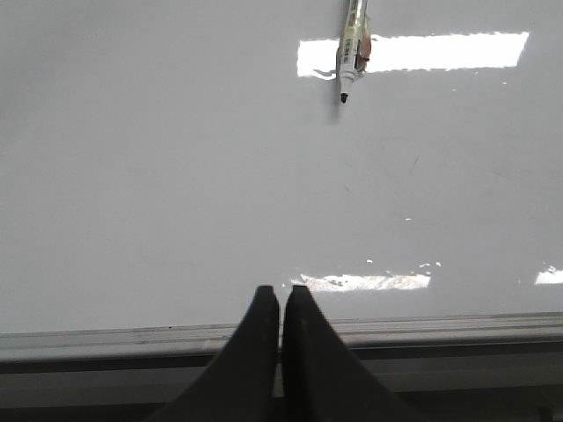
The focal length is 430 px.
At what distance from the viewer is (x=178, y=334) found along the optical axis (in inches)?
12.71

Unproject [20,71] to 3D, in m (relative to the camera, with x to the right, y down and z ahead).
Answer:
(-0.227, -0.106, 0.380)

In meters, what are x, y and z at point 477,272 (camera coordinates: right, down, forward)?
(0.155, 0.063, 0.347)

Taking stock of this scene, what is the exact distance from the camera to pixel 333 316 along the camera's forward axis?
0.333 metres

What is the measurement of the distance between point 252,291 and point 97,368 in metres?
0.125

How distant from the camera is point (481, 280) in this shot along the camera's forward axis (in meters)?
0.346

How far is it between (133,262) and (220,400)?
293 millimetres

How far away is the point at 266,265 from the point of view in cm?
34.1

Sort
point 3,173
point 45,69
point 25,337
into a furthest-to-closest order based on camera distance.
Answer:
point 45,69 → point 3,173 → point 25,337

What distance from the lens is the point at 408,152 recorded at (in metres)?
0.373

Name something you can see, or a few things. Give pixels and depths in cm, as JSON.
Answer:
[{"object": "marker", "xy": [353, 48], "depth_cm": 37.3}]

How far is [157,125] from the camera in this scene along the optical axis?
0.371 metres

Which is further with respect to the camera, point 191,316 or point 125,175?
point 125,175

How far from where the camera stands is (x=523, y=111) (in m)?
0.389

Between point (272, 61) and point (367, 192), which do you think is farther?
point (272, 61)

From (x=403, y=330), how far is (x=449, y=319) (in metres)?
0.038

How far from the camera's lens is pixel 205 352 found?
317 mm
